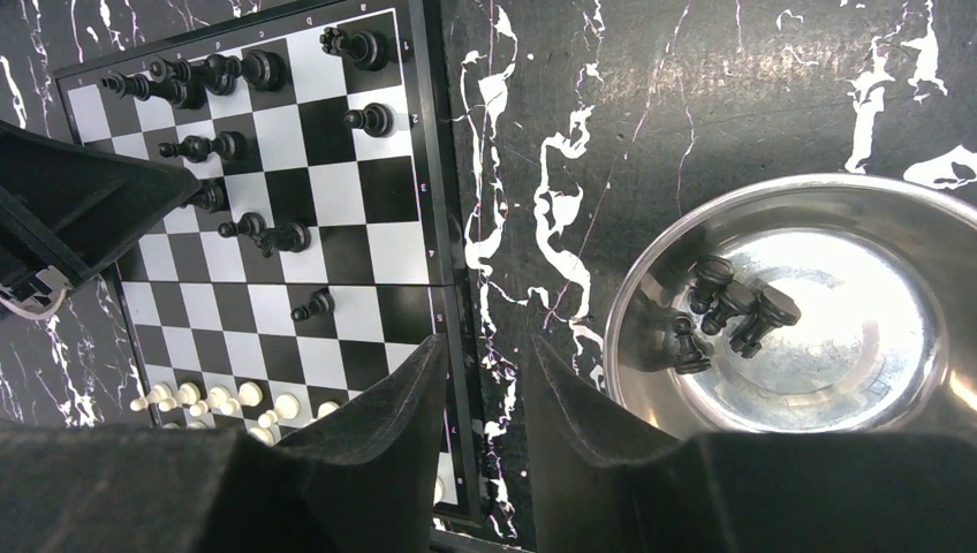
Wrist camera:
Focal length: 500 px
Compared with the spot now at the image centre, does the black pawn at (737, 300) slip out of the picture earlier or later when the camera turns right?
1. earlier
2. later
2
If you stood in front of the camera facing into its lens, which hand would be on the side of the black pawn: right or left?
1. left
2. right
1
